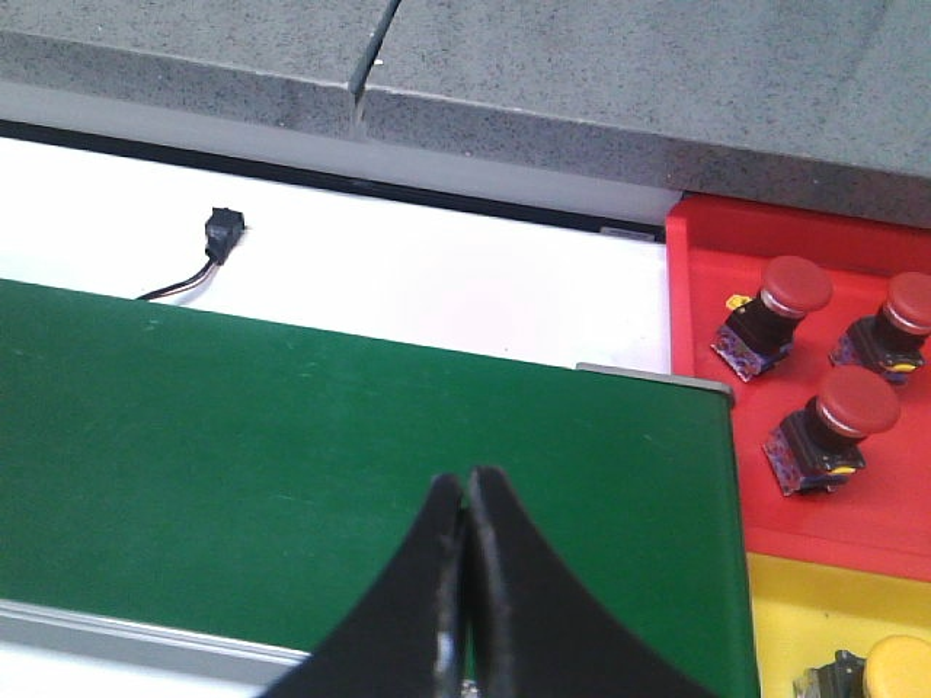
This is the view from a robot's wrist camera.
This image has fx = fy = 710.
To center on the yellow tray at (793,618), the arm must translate right.
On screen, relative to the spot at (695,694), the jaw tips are higher.
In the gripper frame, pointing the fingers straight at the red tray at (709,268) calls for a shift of 16.6 cm right and 6.3 cm down.
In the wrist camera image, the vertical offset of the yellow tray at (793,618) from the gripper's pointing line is 18.6 cm down.
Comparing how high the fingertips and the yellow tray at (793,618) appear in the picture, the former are higher.
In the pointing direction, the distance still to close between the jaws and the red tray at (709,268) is 38.6 cm.
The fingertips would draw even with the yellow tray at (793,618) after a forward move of 18.7 cm.
